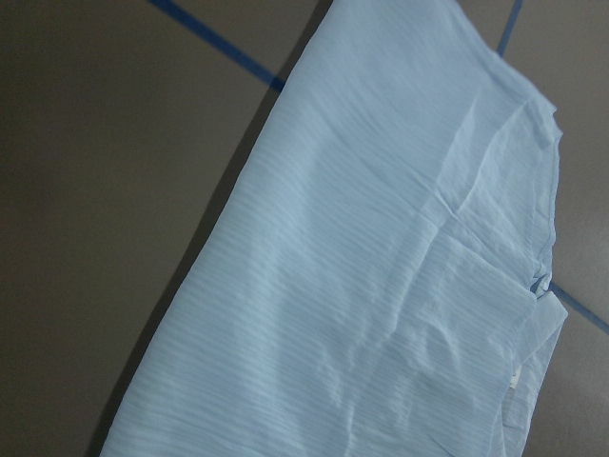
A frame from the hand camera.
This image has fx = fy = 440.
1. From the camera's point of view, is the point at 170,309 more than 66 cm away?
nope
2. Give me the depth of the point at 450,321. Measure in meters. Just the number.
0.407
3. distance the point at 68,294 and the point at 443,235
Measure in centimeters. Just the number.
30.1
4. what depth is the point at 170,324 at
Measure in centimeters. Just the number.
28.4
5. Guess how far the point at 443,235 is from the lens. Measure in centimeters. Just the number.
40.0
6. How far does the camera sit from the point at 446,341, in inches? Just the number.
15.9
